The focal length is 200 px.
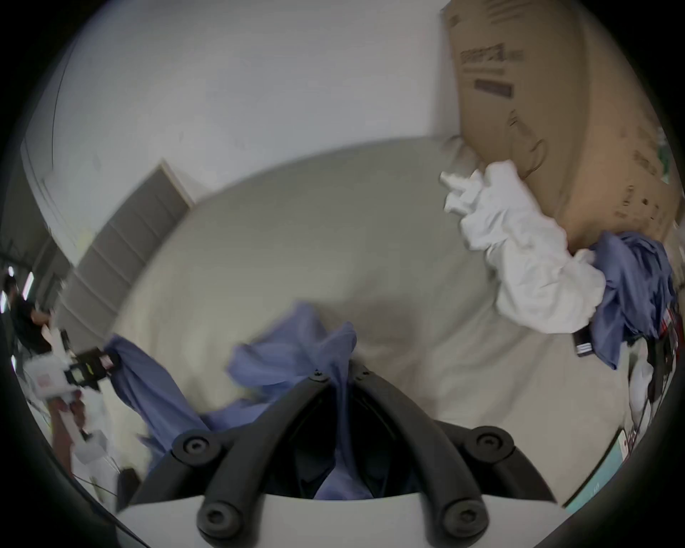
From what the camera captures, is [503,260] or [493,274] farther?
[493,274]

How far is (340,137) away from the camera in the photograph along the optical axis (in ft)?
2.225

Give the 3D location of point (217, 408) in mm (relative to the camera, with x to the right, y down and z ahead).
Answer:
(-179, 191, 212)

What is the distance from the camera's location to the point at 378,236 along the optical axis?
0.323 meters

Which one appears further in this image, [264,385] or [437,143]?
[437,143]

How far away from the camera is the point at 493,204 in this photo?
248 mm

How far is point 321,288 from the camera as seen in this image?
291 mm

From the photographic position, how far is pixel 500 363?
15.9 cm

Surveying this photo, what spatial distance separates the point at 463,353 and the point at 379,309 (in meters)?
0.113

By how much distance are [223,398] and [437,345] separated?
292mm

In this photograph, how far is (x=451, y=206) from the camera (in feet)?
1.024

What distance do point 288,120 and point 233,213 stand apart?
44.1 cm

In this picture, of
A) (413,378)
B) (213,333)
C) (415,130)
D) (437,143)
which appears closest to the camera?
(413,378)

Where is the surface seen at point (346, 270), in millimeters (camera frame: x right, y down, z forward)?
(5, -5, 298)

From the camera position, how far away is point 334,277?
0.972ft

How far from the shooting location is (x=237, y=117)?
0.629m

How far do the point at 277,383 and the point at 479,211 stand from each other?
14.52 inches

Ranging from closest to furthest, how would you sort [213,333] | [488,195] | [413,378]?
1. [413,378]
2. [488,195]
3. [213,333]

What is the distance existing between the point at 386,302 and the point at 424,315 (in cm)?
5.0

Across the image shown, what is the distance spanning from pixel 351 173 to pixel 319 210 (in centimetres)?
16.8

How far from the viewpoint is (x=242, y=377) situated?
0.717 ft

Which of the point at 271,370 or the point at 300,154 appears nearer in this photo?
the point at 271,370

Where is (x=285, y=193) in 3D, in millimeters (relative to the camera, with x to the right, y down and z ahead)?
(-162, -232, 535)
